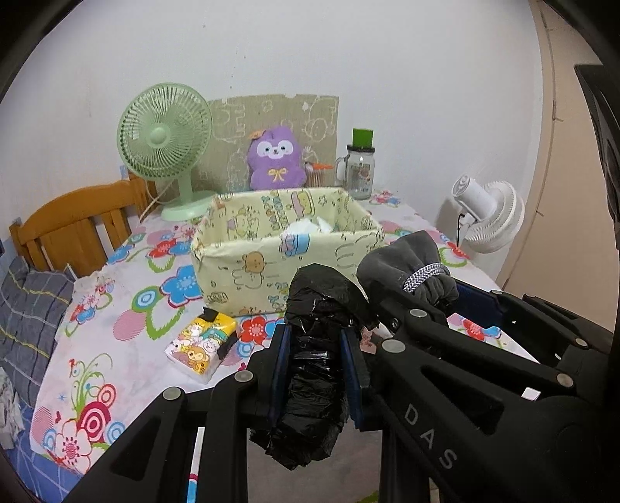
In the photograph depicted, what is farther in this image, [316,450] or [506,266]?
[506,266]

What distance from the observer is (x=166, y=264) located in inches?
13.59

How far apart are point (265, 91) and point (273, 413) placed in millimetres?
699

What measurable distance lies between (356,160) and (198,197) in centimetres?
41.6

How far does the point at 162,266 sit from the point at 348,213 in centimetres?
30.8

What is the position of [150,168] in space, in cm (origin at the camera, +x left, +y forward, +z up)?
(33.3, 37.2, 20.9)

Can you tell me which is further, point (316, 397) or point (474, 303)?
point (474, 303)

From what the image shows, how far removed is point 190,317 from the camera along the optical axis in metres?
0.259

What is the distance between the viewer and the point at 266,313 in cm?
27.0

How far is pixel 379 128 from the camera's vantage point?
61.7 centimetres

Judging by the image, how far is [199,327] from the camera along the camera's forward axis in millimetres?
221

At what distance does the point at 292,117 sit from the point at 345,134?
0.165 m

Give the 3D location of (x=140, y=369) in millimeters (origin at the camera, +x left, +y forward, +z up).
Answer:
(186, 191, -107)

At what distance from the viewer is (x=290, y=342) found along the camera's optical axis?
0.100 meters

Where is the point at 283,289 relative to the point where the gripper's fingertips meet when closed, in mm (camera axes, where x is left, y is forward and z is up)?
(30, 116, 15)

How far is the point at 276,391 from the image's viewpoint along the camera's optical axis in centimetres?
7.1

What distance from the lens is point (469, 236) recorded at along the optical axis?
0.697 m

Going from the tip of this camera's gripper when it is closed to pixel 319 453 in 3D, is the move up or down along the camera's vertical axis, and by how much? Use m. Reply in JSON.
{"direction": "down", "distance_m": 0.038}

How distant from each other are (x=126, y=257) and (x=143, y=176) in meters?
0.179

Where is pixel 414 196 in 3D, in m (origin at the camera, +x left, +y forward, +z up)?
(-0.365, 0.775, 0.267)

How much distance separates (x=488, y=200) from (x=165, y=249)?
0.916 m

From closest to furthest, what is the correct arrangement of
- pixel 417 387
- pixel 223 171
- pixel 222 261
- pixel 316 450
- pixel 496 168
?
1. pixel 417 387
2. pixel 316 450
3. pixel 222 261
4. pixel 223 171
5. pixel 496 168

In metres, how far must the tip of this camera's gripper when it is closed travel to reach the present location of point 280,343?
0.041

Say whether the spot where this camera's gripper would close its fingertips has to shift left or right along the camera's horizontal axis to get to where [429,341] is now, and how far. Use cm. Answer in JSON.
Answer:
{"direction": "right", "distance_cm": 3.9}

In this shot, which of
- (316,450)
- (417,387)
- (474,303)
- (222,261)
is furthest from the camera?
(222,261)

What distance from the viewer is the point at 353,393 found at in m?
0.066
